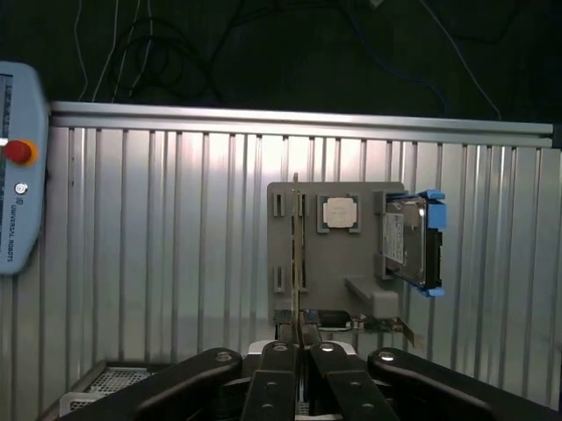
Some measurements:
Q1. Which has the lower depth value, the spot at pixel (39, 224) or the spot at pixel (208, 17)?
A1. Between the spot at pixel (39, 224) and the spot at pixel (208, 17), the lens is nearest to the spot at pixel (39, 224).

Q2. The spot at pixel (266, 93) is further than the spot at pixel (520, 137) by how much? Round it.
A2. The spot at pixel (266, 93) is more remote from the camera than the spot at pixel (520, 137) by 0.8 m.

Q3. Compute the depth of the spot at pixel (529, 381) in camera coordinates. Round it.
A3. From the lens, the spot at pixel (529, 381) is about 0.5 m away.

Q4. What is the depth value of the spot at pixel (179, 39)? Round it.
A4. The spot at pixel (179, 39) appears at a camera distance of 1.3 m.

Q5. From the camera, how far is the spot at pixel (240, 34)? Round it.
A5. The spot at pixel (240, 34) has a depth from the camera of 1.3 m.

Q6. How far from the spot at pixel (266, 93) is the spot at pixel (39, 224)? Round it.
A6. The straight-line distance between the spot at pixel (39, 224) and the spot at pixel (266, 93) is 1.0 m.

